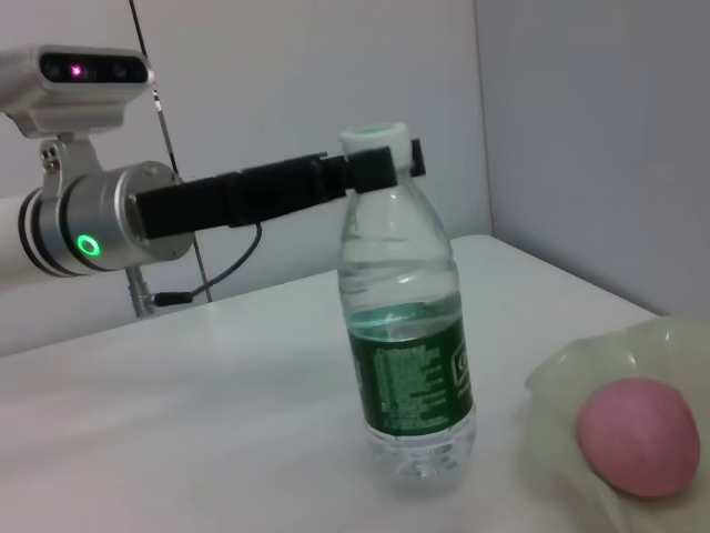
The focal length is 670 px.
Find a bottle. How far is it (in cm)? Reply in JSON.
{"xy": [397, 274], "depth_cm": 33.6}
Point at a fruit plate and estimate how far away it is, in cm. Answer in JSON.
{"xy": [667, 350], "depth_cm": 45.4}
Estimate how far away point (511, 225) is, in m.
0.822
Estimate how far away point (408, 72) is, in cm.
76.6
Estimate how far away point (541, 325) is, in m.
0.601
